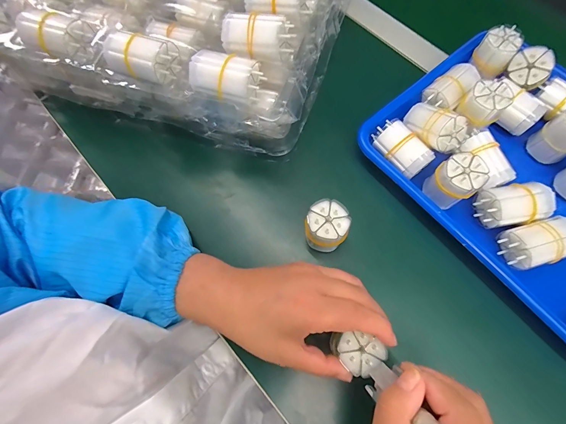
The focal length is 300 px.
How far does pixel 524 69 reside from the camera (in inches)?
12.82

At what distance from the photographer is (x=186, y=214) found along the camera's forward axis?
442mm

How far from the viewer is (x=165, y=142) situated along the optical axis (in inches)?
15.58

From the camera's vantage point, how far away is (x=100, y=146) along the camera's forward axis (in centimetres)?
42.9

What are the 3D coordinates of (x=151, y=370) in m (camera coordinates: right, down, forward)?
(-0.102, 0.123, 0.235)

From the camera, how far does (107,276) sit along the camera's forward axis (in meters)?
0.251

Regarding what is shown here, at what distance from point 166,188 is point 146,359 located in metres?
0.263

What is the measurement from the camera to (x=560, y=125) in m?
0.302

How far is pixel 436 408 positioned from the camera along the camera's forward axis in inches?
7.17

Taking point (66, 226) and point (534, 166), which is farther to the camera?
point (534, 166)

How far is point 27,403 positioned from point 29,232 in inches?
5.76

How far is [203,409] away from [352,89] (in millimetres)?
494

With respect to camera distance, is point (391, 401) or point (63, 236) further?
point (63, 236)

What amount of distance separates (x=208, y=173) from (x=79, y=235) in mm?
184

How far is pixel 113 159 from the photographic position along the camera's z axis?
1.447 ft

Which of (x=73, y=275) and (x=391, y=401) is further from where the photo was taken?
(x=73, y=275)

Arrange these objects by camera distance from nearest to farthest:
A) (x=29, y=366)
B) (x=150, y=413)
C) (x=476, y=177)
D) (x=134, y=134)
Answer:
(x=29, y=366) < (x=150, y=413) < (x=476, y=177) < (x=134, y=134)

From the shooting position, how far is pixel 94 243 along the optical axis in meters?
0.258

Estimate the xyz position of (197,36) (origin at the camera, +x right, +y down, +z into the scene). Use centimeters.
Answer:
(-9.5, -19.5, 33.5)

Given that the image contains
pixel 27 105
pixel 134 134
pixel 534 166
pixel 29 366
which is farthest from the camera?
pixel 27 105

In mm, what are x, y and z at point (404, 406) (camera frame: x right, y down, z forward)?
(74, 119, 185)

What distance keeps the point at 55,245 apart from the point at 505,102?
43.5 cm

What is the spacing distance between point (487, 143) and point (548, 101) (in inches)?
4.13
